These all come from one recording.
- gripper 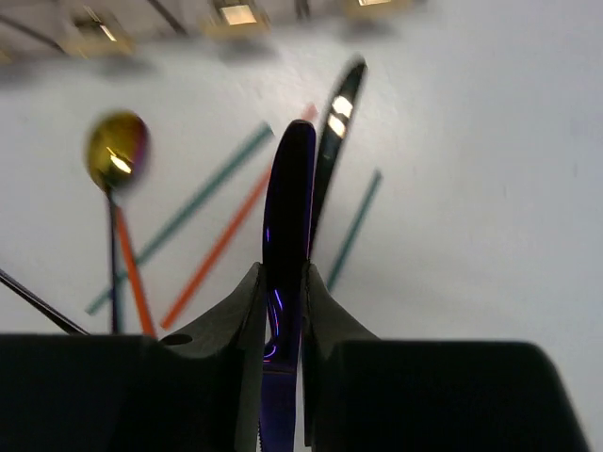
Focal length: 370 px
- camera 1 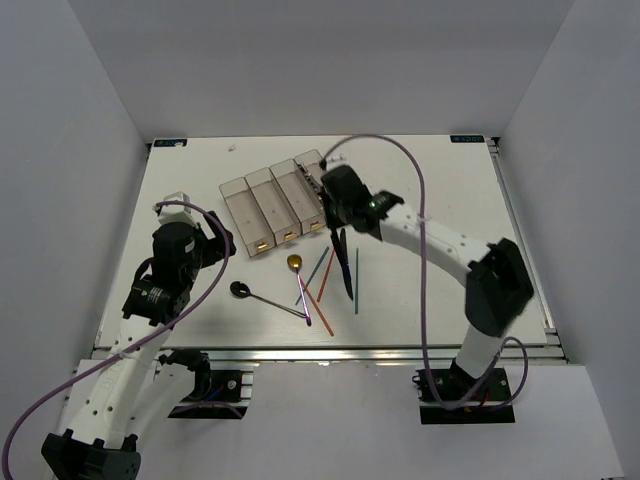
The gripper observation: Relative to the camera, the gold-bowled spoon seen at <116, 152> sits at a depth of 0.24 m.
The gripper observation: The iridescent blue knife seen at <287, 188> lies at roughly 0.13 m from the camera.
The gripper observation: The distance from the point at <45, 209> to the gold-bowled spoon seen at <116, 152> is 0.07 m.
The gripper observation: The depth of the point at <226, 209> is 0.26 m.
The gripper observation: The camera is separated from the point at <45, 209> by 0.26 m.
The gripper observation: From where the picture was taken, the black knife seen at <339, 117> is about 0.25 m away.
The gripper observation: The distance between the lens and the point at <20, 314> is 0.27 m.
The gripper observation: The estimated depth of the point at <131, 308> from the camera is 0.27 m.
